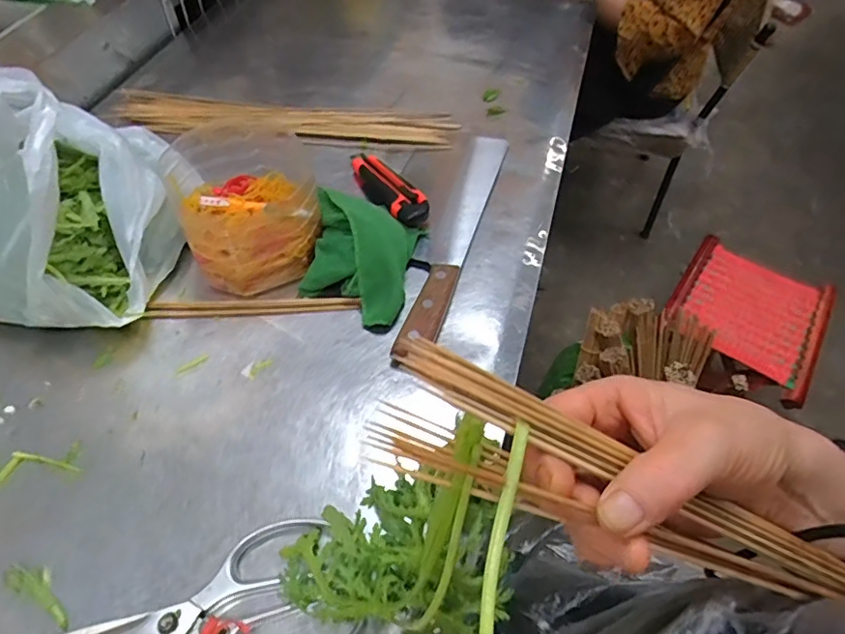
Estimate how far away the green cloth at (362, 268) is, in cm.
53.0
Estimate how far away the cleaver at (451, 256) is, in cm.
57.6
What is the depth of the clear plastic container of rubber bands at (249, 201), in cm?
54.5
